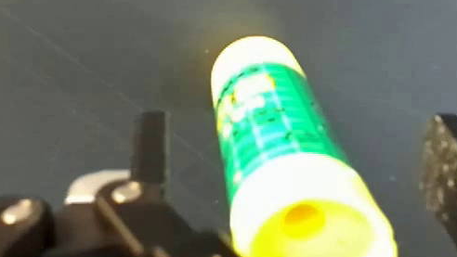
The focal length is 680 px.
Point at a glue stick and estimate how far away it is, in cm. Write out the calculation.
Pixel: (311, 229)
Endpoints: (229, 213), (342, 150)
Size in the image = √((342 − 229)² + (213 − 150)²) = 129 px
Real size ≈ 2.7 cm
Depth = focal length × real size / size in the image = 680 × 2.7 / 129 = 14.2 cm
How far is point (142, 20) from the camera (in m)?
0.232
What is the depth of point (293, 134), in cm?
15.0
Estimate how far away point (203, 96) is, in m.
0.241
